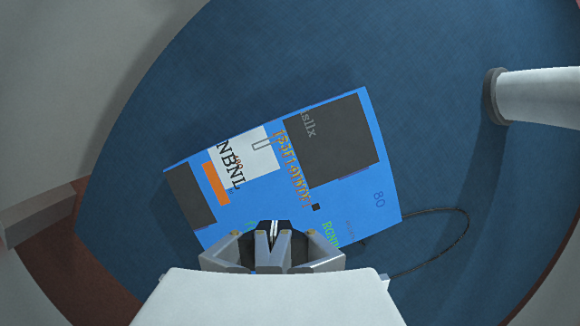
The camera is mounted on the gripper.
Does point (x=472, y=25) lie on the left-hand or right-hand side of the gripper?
right

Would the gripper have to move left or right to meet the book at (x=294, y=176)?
right

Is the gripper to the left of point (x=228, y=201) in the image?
no

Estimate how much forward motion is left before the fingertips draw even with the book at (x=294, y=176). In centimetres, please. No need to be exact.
7 centimetres

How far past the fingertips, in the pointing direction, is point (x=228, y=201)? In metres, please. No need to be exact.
0.07 metres

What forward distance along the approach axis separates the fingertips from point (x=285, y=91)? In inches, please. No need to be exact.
4 inches

